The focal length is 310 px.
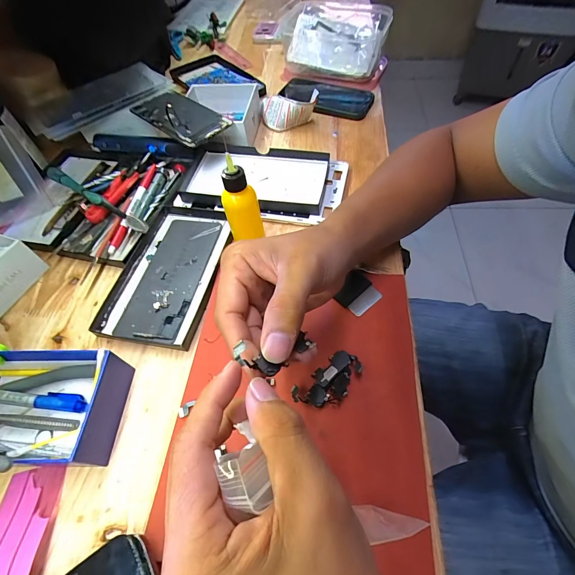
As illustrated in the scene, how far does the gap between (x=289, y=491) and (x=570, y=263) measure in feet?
0.880

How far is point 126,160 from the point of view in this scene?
45.6 centimetres

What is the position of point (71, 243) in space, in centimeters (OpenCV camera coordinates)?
(-24.9, -4.9, 37.8)

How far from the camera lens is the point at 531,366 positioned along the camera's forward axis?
1.245ft

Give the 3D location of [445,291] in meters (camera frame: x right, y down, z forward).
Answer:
(0.585, 0.020, 1.137)

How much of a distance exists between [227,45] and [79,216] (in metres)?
0.467

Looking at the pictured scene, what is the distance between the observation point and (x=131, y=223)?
355mm

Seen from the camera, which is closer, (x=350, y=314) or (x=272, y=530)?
(x=272, y=530)

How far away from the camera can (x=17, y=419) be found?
0.266 m

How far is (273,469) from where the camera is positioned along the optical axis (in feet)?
0.416

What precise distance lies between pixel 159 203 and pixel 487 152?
1.208 ft

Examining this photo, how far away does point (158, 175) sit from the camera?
421 mm

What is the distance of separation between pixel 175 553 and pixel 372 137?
495 mm

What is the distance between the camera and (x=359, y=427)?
0.244 metres

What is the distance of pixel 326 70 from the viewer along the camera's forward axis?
0.524 m

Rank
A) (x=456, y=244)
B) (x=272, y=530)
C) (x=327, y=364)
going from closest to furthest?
(x=272, y=530) → (x=327, y=364) → (x=456, y=244)

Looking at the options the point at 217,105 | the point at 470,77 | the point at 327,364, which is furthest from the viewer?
the point at 470,77

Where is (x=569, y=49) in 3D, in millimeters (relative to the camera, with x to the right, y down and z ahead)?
(1066, -893, 1187)

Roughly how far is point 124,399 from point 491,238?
1.172m

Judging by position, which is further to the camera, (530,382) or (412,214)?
(530,382)

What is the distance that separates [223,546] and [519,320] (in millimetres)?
462

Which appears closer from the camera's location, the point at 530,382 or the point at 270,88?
the point at 530,382

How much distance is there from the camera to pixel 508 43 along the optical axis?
1217mm
